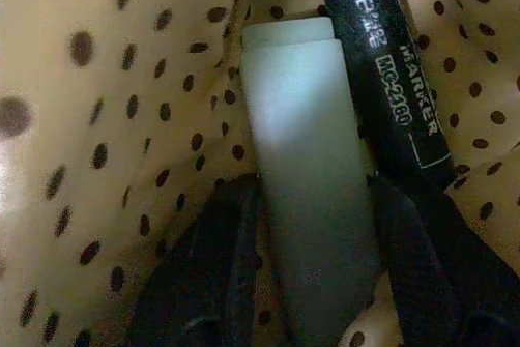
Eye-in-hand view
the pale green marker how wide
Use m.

0.024

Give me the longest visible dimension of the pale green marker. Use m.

0.075

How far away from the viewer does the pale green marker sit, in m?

0.094

